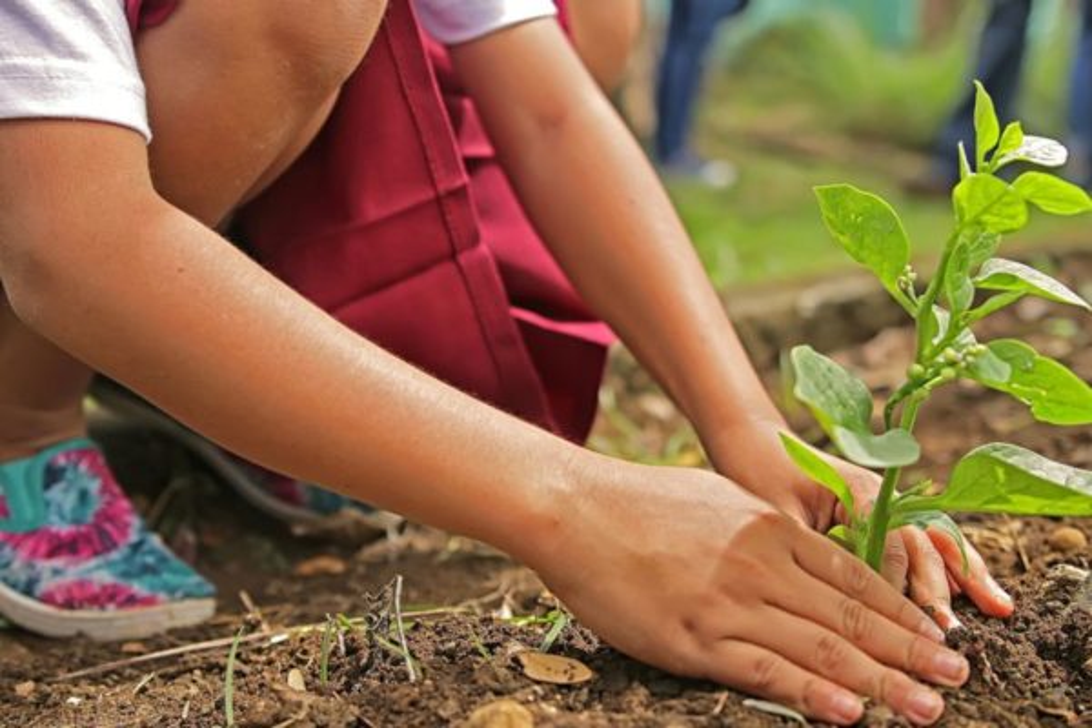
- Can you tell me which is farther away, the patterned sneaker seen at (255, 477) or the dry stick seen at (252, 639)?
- the patterned sneaker
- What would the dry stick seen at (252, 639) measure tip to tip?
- 17.6cm
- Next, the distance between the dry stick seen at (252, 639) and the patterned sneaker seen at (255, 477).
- 20.1cm
